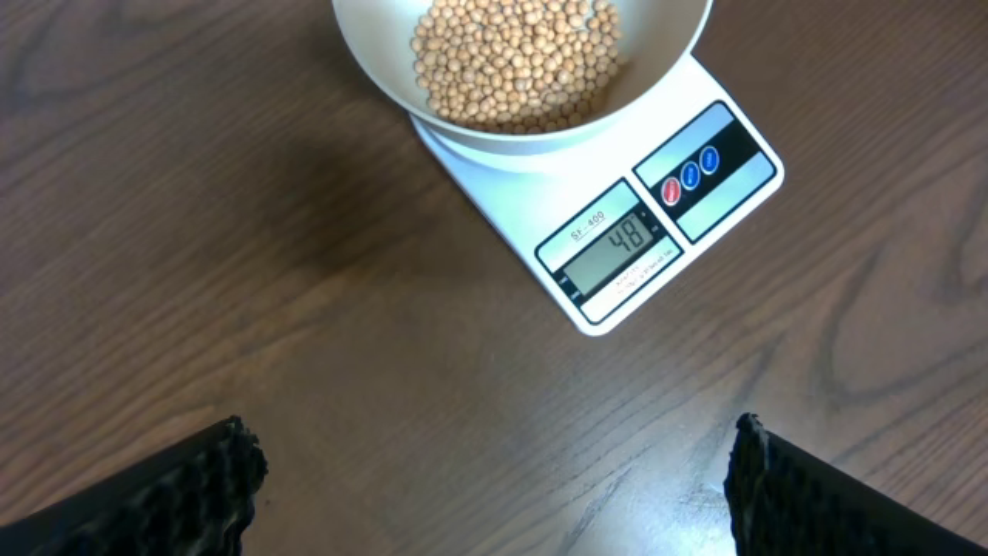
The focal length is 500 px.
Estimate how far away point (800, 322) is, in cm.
29.6
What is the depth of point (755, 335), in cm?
29.6
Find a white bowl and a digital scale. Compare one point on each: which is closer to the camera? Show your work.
White bowl: at (365, 25), depth ~ 23.6 cm
Digital scale: at (609, 209), depth ~ 28.6 cm
Compare the depths: 23.6 < 28.6
Answer: white bowl
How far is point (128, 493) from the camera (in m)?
0.07
